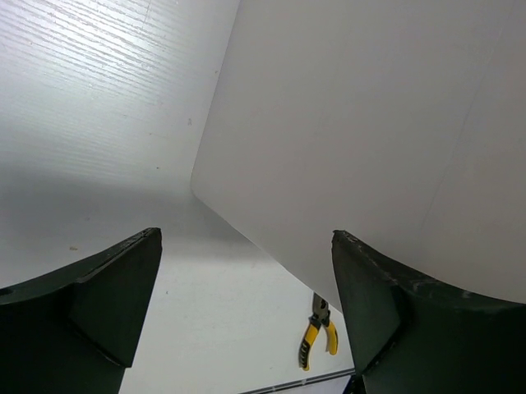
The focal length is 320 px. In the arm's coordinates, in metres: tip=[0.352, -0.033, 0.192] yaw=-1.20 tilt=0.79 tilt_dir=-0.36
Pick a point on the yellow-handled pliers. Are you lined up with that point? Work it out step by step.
Yellow-handled pliers: at (320, 318)
Where the gripper would land if lowered straight down: (142, 166)
Error right in the image ≈ 0.235 m
Error up in the image ≈ -0.266 m
Image right, in the arm's axes = (cos(yaw), sin(yaw)) = (cos(-1.20), sin(-1.20)) = (0.362, -0.932)
Image up, in the arm's axes = (-sin(yaw), cos(yaw)) = (0.932, 0.362)
Move = error right × image right + error up × image up = 0.235 × (0.362, -0.932) + (-0.266) × (0.932, 0.362) = (-0.163, -0.315) m
Target = tip + move = (0.352, -0.033) + (-0.163, -0.315) = (0.189, -0.348) m
Length of the move = √((-0.163)² + (-0.315)²) = 0.355 m
Lined up (within 0.02 m)? 0.355 ≥ 0.02, so no
